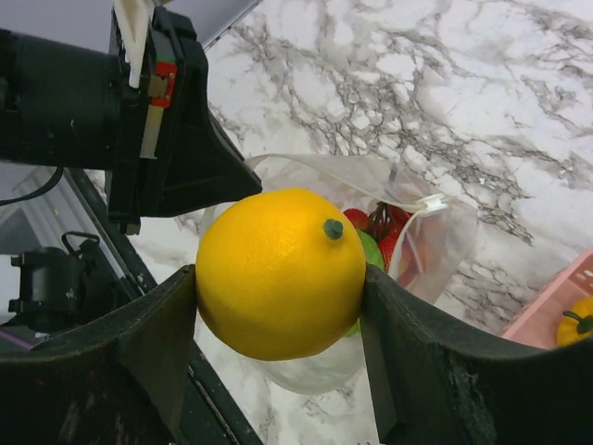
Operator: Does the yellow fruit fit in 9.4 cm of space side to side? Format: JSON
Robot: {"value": true}
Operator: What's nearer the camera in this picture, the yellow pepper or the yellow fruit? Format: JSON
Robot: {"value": "yellow fruit"}
